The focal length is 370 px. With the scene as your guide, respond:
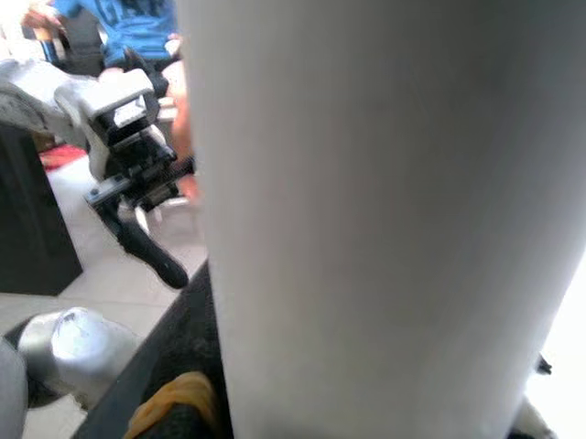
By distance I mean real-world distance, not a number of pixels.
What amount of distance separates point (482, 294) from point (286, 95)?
3.6 cm

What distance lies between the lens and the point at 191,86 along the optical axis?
0.05m

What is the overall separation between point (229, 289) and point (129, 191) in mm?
231

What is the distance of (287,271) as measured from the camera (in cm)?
5.1

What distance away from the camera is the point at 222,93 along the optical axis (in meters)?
0.05

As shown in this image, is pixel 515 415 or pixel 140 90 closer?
pixel 515 415

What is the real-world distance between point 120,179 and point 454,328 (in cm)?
26.3

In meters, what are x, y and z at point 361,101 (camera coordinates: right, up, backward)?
(0.007, 0.012, -0.040)

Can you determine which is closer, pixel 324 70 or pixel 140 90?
pixel 324 70

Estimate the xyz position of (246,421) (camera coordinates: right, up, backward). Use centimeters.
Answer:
(-0.8, -3.6, -6.4)

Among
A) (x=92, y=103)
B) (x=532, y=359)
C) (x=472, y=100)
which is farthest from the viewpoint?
(x=92, y=103)

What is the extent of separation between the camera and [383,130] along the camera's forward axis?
4.0 centimetres

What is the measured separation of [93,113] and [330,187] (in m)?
0.27

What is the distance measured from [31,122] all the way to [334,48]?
0.37 metres

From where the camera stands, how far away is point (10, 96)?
31.3cm

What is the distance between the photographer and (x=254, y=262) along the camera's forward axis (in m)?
0.05

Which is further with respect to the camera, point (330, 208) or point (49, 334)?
point (49, 334)

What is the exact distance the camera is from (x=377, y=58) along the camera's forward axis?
3.8 centimetres

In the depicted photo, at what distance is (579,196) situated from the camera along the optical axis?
4.5cm

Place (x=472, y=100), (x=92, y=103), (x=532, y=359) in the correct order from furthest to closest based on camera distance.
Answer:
(x=92, y=103)
(x=532, y=359)
(x=472, y=100)

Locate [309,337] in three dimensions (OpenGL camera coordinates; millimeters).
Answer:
(2, -18, -54)

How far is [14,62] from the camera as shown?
315mm
